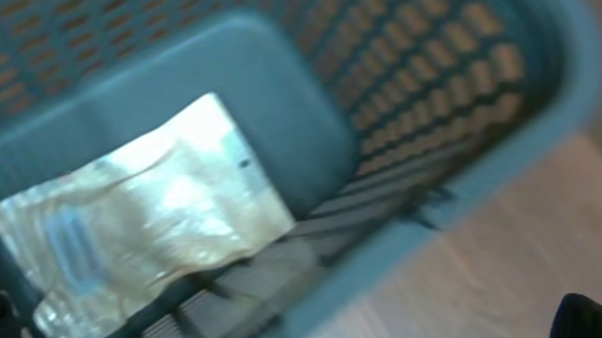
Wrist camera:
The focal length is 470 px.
Q1. What's the distance between the surface at (598, 250) and the surface at (301, 133)?
A1. approx. 391 millimeters

Q2. Compare the depth of the surface at (301, 133) and the surface at (32, 239); which is closer to the camera?
A2. the surface at (32, 239)

Q3. Determine the distance from the surface at (218, 5) to the surface at (527, 55).
A3. approx. 301 millimeters

Q4. How far back from the lens is the surface at (507, 68)?
A4. approx. 313 millimeters

Q5. If you measured straight from the surface at (32, 239) to the surface at (507, 68) with a ruler, what would you get?
A5. approx. 388 millimeters

Q6. What's the depth to the surface at (218, 5)?
A6. approx. 474 millimeters

